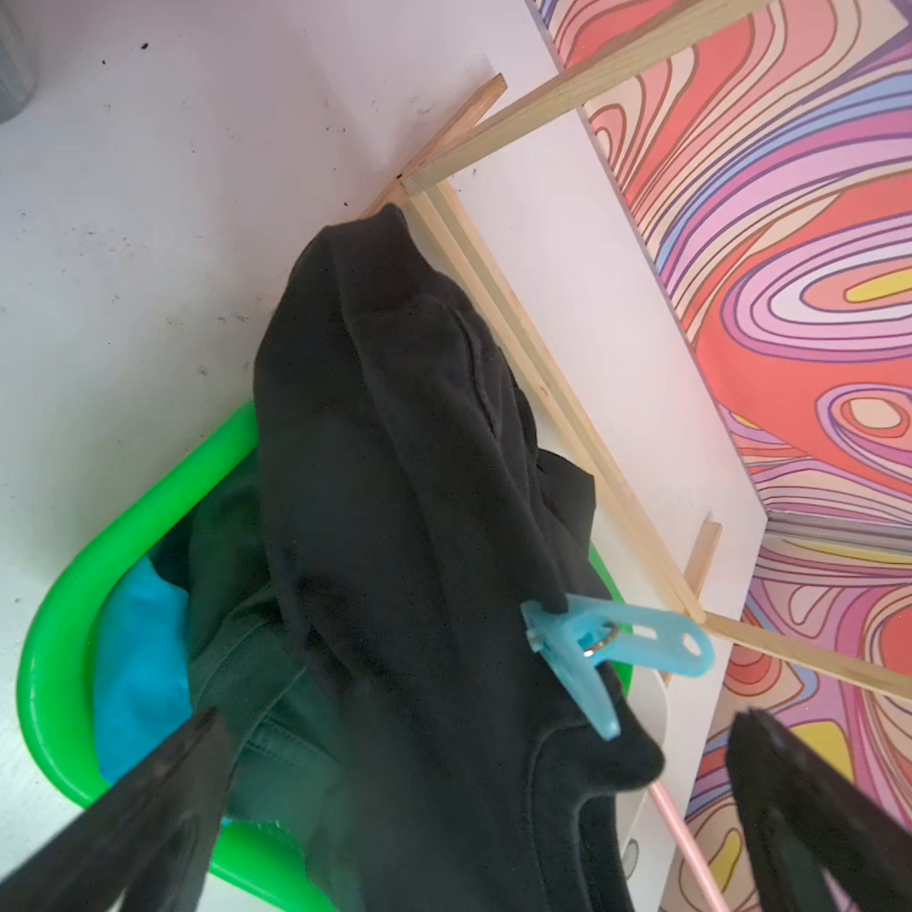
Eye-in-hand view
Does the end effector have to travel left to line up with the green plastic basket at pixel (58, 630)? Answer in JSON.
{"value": true}
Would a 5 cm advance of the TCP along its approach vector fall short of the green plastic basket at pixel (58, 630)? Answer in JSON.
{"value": true}
